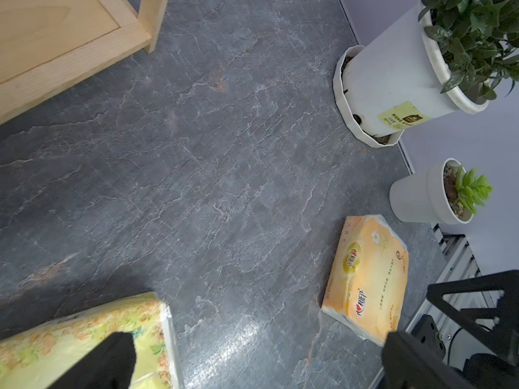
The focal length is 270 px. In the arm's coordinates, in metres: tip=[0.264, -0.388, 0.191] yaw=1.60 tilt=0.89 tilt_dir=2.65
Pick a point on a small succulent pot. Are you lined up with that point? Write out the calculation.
Small succulent pot: at (446, 194)
Where the gripper would land if lowered vertically: (165, 307)
Gap right in the picture ≈ 0.365 m
Gap up in the picture ≈ 0.123 m
Picture right, in the arm's axes = (cos(yaw), sin(yaw)) = (cos(1.60), sin(1.60)) = (-0.029, 1.000)
Picture up, in the arm's axes = (-sin(yaw), cos(yaw)) = (-1.000, -0.029)
Move = gap right × picture right + gap up × picture up = 0.365 × (-0.029, 1.000) + 0.123 × (-1.000, -0.029) = (-0.134, 0.361) m
Target = tip + move = (0.264, -0.388) + (-0.134, 0.361) = (0.130, -0.027) m
Length of the move = √((-0.134)² + 0.361²) = 0.385 m
Lined up (within 0.02 m)? 0.385 ≥ 0.02, so no
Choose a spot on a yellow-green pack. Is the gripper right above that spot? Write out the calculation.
Yellow-green pack: at (44, 367)
Where the gripper would land if lowered vertically: (165, 307)
Gap right in the picture ≈ -0.070 m
Gap up in the picture ≈ -0.027 m
Picture right, in the arm's axes = (cos(yaw), sin(yaw)) = (cos(1.60), sin(1.60)) = (-0.029, 1.000)
Picture up, in the arm's axes = (-sin(yaw), cos(yaw)) = (-1.000, -0.029)
Move = gap right × picture right + gap up × picture up = -0.070 × (-0.029, 1.000) + (-0.027) × (-1.000, -0.029) = (0.029, -0.069) m
Target = tip + move = (0.264, -0.388) + (0.029, -0.069) = (0.293, -0.457) m
Length of the move = √(0.029² + (-0.069)²) = 0.075 m
Lined up (within 0.02 m)? 0.075 ≥ 0.02, so no
